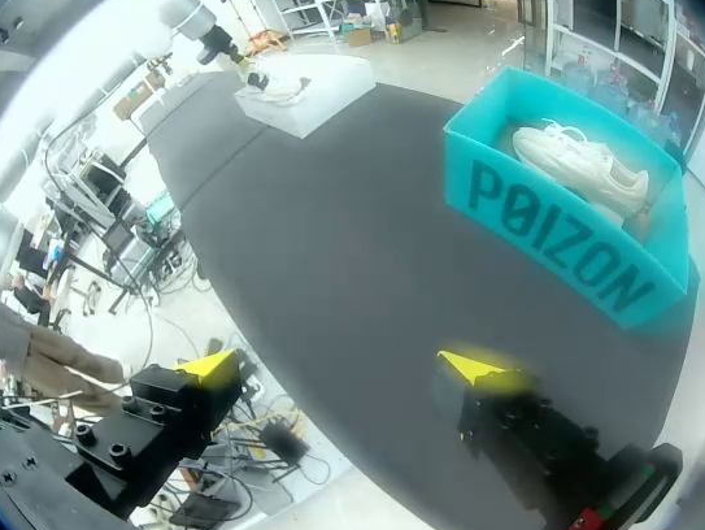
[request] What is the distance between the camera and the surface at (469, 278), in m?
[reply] About 0.382 m.
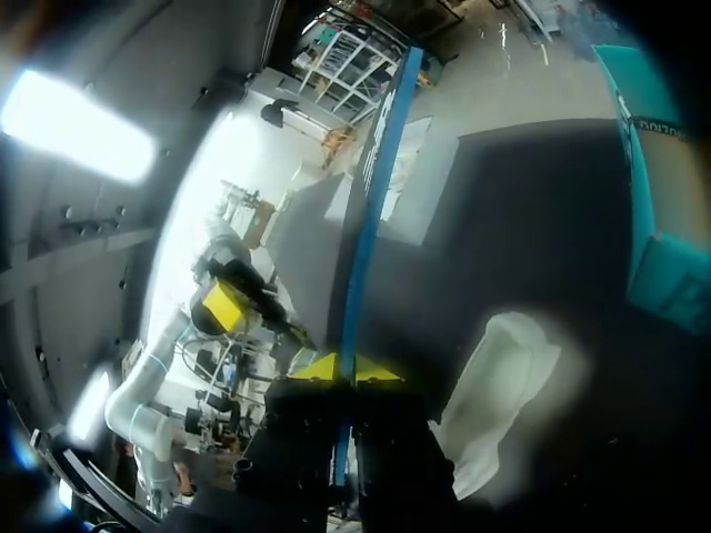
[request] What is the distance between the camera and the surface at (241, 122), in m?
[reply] About 3.658 m.
